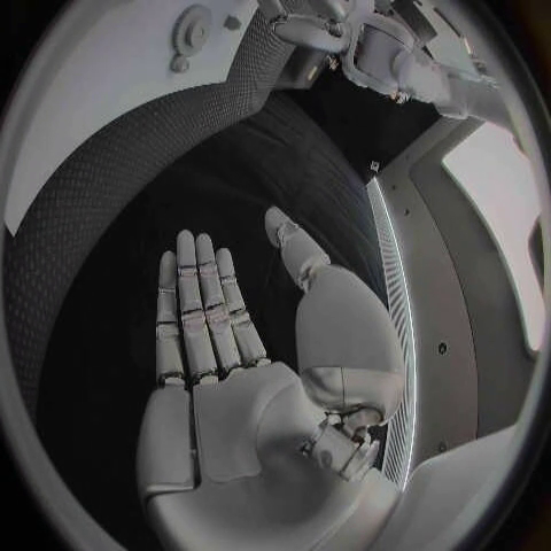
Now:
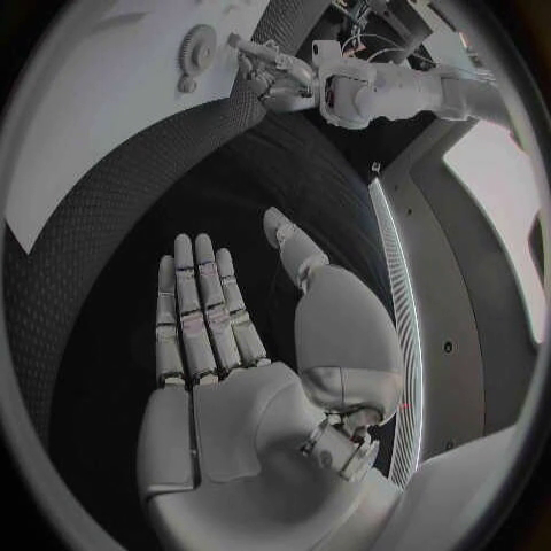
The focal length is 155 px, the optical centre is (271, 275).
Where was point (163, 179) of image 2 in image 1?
[153, 164]
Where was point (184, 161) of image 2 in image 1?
[176, 146]
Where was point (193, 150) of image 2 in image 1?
[186, 136]
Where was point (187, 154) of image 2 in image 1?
[180, 139]
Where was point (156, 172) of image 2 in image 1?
[146, 156]
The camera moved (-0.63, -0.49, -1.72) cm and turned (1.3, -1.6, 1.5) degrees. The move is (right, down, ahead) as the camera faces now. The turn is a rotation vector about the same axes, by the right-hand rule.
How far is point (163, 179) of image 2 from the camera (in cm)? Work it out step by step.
Same point in image 1: (153, 164)
Lens distortion: too large to triangulate
Depth by eye ≈ 23.0 cm
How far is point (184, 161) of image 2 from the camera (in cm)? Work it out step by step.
Same point in image 1: (176, 146)
Lens distortion: too large to triangulate
Depth by eye ≈ 26.4 cm
